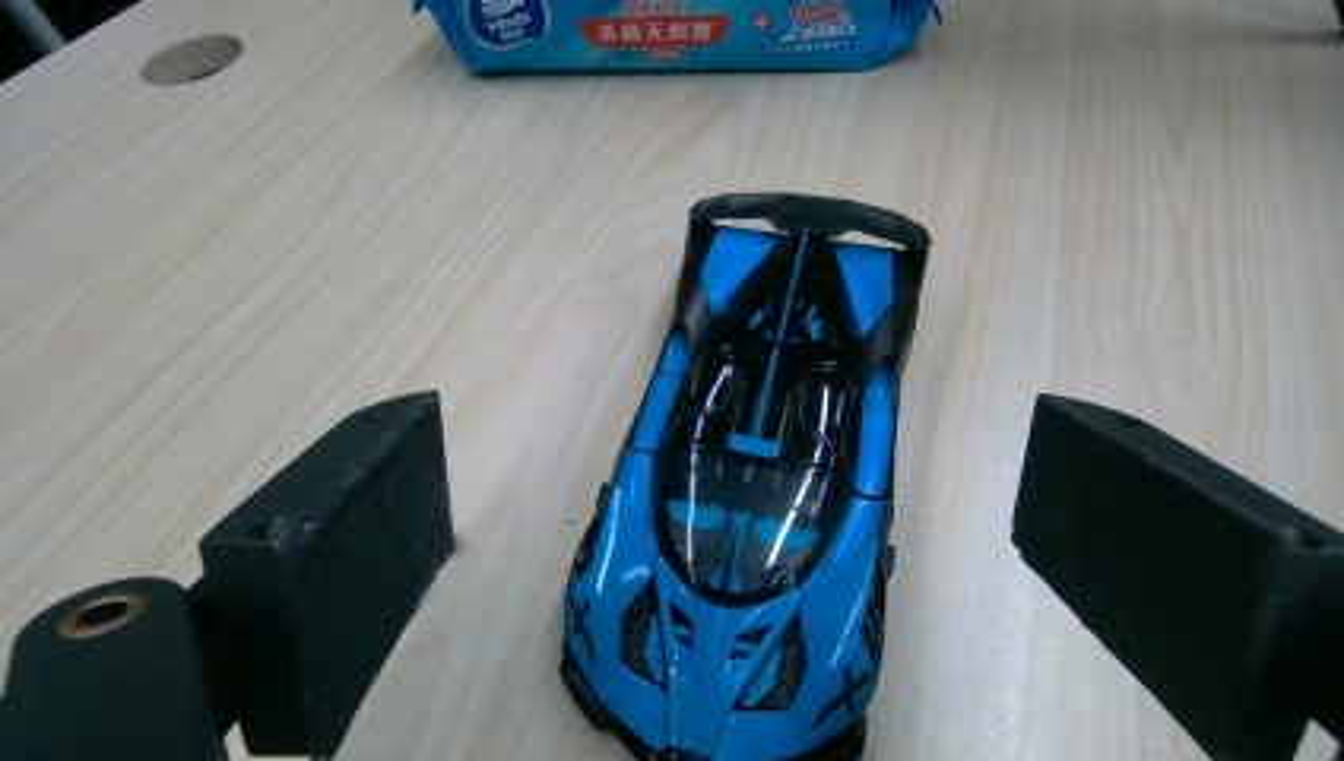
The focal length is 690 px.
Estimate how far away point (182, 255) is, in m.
0.26
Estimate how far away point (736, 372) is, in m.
0.17
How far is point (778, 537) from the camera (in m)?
0.15
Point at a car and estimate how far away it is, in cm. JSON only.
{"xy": [724, 591], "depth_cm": 14.6}
